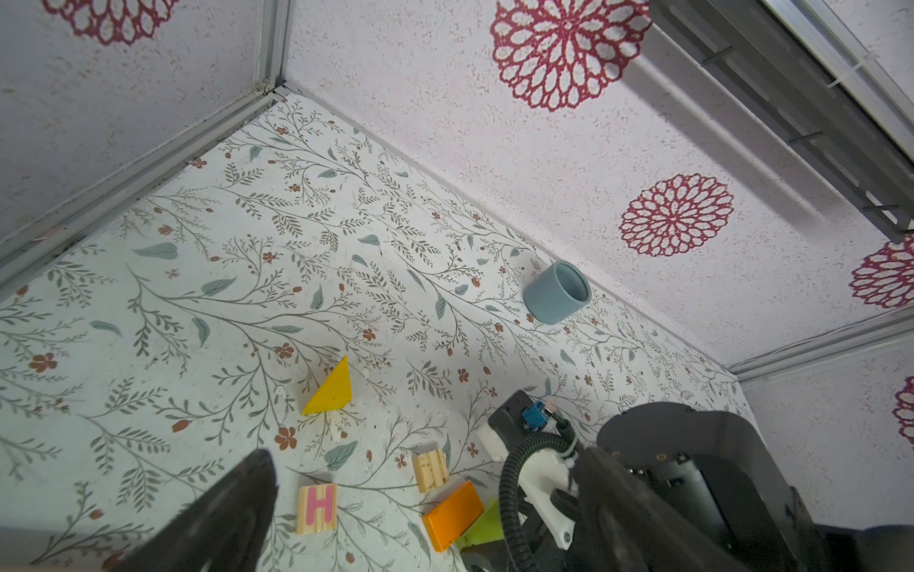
> Robot, how far forward along the approach axis is the grooved tan block at pixel column 430, row 463 from your fingertips (mm)? A rough figure will do.
145 mm.
> Which one is less far from the gripper tips: the grey-blue cup or the orange block at pixel column 452, row 517?
The orange block.
> How far laterally do the gripper fingers have to travel to be aligned with the grooved tan block at pixel column 430, row 463 (mm)? A rough figure will do.
Right: 2 mm.
